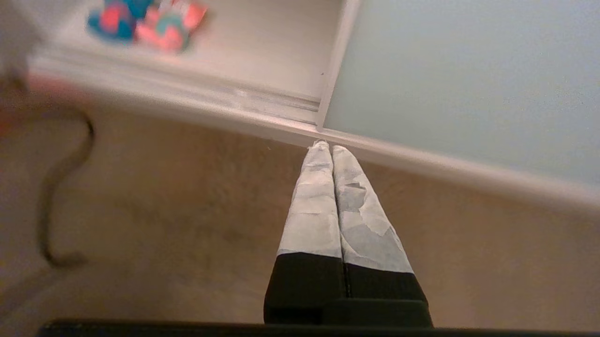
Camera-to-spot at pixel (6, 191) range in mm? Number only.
705
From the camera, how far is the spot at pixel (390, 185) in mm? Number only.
822
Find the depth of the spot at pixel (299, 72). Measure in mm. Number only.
840
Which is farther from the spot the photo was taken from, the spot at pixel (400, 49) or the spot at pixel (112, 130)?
spot at pixel (112, 130)
